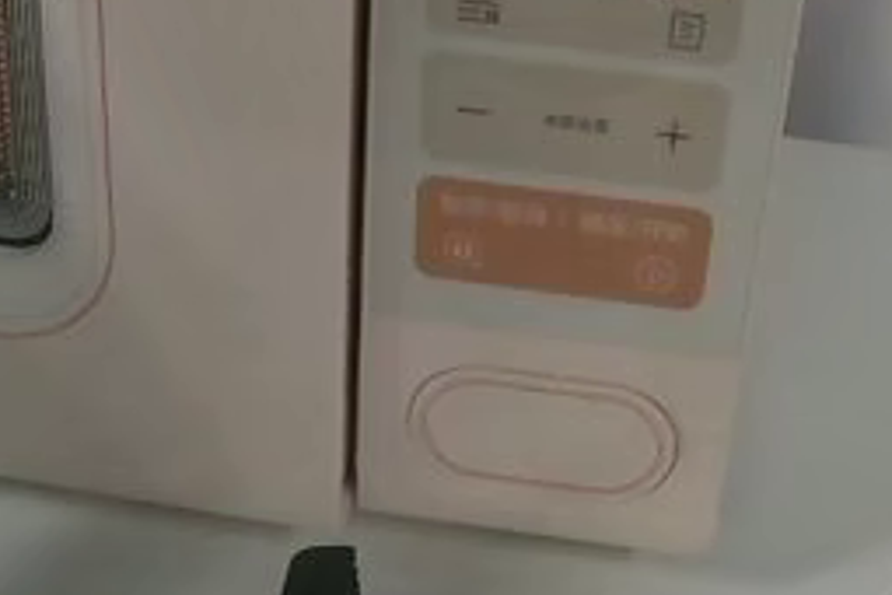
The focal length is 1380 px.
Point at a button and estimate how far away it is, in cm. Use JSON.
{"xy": [543, 435], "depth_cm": 29.5}
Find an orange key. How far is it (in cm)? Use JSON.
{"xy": [543, 232], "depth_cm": 27.5}
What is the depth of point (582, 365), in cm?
28.7
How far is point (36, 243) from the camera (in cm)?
29.4
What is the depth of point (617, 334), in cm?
28.2
